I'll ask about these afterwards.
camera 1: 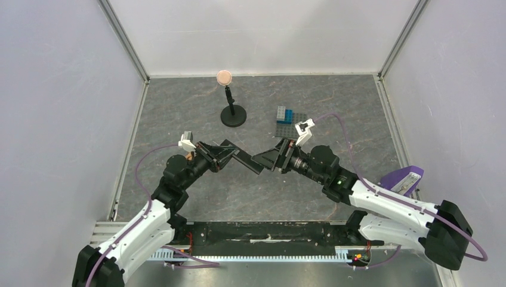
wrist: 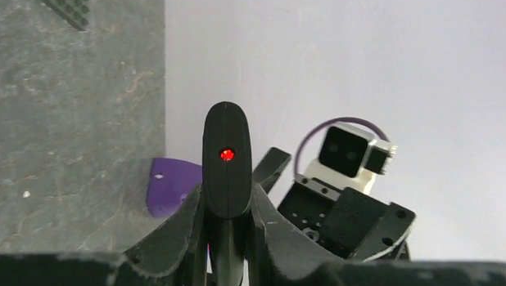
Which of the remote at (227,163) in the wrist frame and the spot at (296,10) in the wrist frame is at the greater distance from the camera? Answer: the spot at (296,10) in the wrist frame
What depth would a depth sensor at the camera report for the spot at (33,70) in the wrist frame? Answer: 33.4 cm
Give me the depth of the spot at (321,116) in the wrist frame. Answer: 84.0 cm
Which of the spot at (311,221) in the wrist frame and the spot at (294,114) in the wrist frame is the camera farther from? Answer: the spot at (294,114) in the wrist frame
